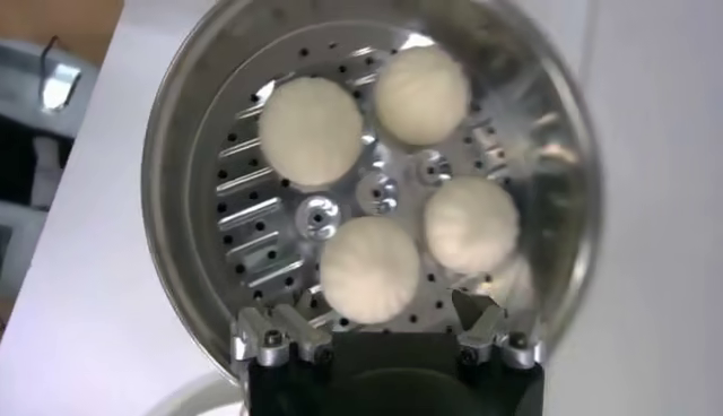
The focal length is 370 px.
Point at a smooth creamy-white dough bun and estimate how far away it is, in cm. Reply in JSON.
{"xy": [310, 124], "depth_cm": 25.7}
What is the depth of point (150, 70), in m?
0.411
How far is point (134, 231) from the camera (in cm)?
38.7
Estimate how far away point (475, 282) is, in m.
0.310
